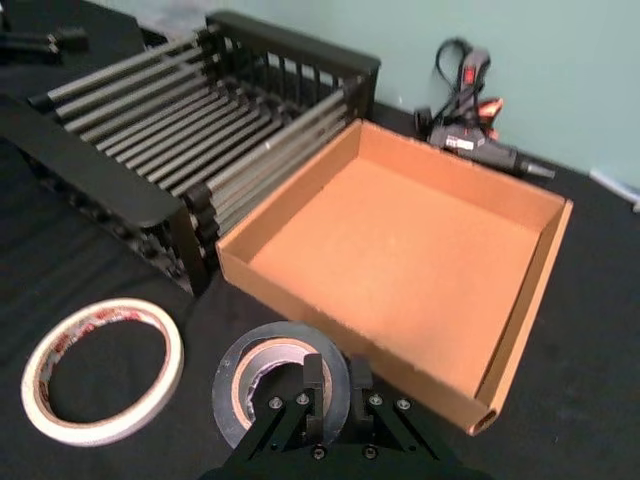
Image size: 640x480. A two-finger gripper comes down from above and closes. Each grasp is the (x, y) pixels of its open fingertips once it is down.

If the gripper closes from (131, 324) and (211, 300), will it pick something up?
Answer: No

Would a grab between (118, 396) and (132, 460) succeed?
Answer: Yes

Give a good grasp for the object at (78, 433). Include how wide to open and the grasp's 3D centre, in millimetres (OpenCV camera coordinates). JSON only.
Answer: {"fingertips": [[16, 440], [72, 396]], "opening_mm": 32, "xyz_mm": [-162, 101, 228]}

